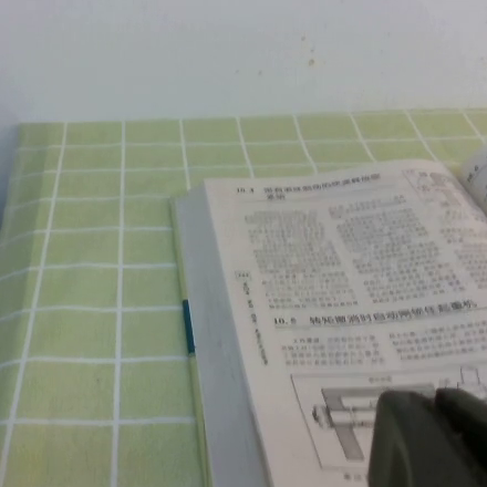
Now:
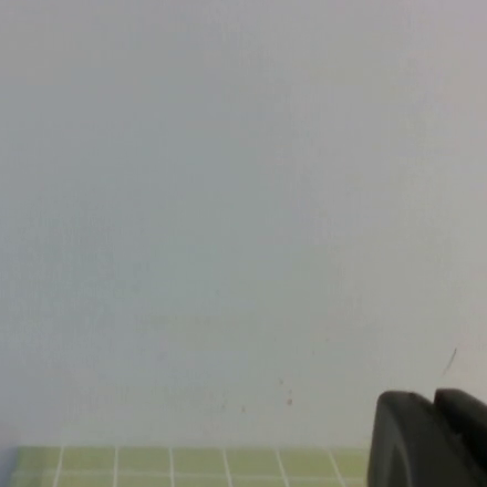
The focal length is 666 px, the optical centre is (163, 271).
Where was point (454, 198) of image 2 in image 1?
out of view
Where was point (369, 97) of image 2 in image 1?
out of view
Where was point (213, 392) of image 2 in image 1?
[226, 53]
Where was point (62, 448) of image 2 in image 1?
[65, 124]
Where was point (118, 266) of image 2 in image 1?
out of view
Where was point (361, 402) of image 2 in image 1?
[392, 56]
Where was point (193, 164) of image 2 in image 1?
out of view
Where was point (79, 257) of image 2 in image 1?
out of view
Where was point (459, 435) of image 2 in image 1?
on the gripper
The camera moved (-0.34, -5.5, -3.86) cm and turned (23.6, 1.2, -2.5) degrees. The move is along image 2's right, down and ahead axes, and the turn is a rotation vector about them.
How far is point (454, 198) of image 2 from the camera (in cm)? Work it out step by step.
Same point in image 1: out of view, so can't triangulate
Estimated depth ≈ 59.9 cm
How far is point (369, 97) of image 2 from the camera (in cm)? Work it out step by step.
Same point in image 1: out of view, so can't triangulate
Estimated depth ≈ 56.7 cm
